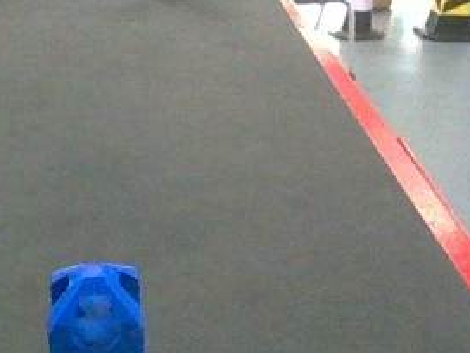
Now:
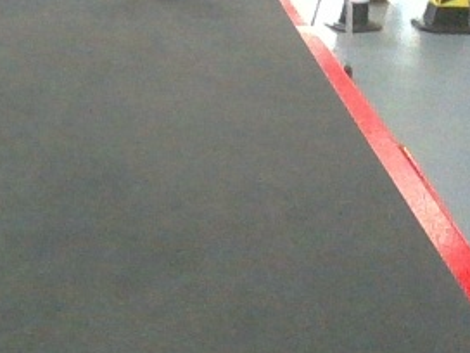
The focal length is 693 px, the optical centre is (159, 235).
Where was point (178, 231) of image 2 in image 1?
[185, 215]
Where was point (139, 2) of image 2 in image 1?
[145, 5]
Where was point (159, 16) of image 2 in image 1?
[166, 18]
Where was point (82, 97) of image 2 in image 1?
[91, 94]
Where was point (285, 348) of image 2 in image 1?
[288, 321]
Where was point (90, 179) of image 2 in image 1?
[100, 168]
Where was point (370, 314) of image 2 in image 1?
[369, 290]
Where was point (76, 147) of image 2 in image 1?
[86, 140]
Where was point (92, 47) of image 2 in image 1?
[100, 47]
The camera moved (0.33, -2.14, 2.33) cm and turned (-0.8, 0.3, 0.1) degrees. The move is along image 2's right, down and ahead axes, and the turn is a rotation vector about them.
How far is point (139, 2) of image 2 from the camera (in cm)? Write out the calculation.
In image 1: (145, 5)
Lens distortion: small
Corrected for the turn = (145, 5) rotated by (0.8, -0.3, -0.1) degrees = (141, -6)
Shift in y = -6 - 2 = -8 px, too small to triangulate
Depth by eye ≈ 121.0 cm
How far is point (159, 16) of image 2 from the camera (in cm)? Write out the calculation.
In image 1: (166, 18)
Lens distortion: small
Corrected for the turn = (166, 18) rotated by (0.8, -0.3, -0.1) degrees = (162, 7)
Shift in y = 7 - 16 = -9 px, too small to triangulate
Depth by eye ≈ 112.9 cm
